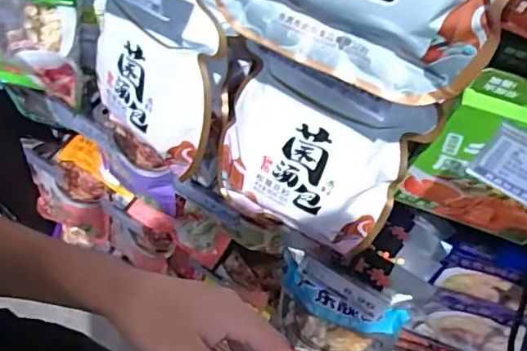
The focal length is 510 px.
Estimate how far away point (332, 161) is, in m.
0.418
